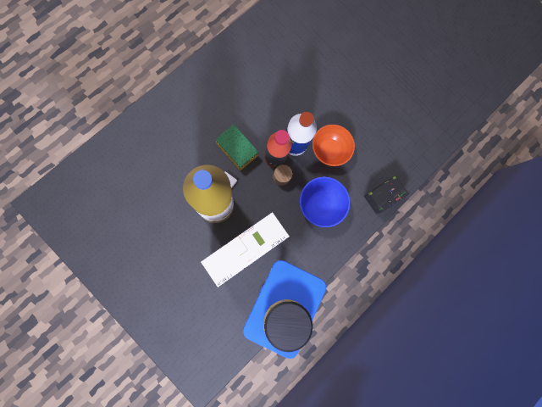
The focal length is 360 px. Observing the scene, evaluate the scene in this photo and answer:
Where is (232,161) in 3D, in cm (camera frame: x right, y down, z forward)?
(-9.7, -10.6, 90.7)

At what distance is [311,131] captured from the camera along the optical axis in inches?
31.49

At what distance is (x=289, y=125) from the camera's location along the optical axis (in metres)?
0.81

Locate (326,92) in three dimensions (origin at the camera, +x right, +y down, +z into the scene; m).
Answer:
(0.148, -0.296, 0.964)

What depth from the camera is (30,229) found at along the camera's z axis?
151.4cm

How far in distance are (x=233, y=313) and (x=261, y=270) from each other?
12.0 centimetres

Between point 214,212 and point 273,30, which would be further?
point 273,30

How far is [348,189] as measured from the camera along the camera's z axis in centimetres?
93.0

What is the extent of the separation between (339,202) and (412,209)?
892 millimetres

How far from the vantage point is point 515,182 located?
4.747ft

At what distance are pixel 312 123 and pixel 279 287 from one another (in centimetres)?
36.3

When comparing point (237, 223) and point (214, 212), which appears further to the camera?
point (237, 223)

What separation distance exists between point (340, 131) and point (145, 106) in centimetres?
50.3

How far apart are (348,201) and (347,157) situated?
0.388ft

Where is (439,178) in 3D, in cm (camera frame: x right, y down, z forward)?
(78.9, -11.7, 169.2)

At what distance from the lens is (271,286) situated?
2.175 ft

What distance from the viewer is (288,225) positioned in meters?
0.90

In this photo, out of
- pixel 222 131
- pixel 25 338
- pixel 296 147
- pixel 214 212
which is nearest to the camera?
pixel 214 212

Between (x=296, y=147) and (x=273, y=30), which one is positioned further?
(x=273, y=30)

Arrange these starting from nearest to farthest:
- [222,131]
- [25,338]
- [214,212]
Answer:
[214,212], [222,131], [25,338]

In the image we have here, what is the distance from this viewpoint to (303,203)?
897 mm

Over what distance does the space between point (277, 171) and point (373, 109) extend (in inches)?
12.69

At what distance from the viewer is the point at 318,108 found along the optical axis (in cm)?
95.6
